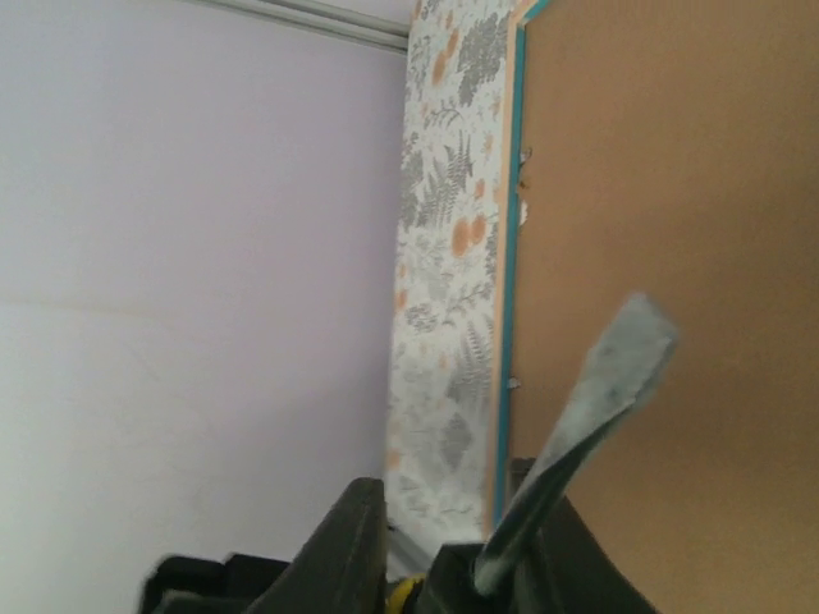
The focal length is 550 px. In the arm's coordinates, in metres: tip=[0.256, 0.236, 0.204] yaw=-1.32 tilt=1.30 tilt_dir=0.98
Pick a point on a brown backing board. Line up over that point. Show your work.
Brown backing board: at (739, 122)
Going straight down, the gripper lands: right of the image
Error right in the image ≈ -0.045 m
Error up in the image ≈ 0.171 m
Image right, in the arm's axes = (cos(yaw), sin(yaw)) = (cos(-1.32), sin(-1.32)) = (0.248, -0.969)
Image up, in the arm's axes = (-sin(yaw), cos(yaw)) = (0.969, 0.248)
Move = error right × image right + error up × image up = -0.045 × (0.248, -0.969) + 0.171 × (0.969, 0.248) = (0.155, 0.086) m
New position = tip + move = (0.256, 0.236) + (0.155, 0.086) = (0.411, 0.322) m
Distance to move = √(0.155² + 0.086²) = 0.177 m
Lined up already (within 0.02 m)? 0.177 ≥ 0.02, so no
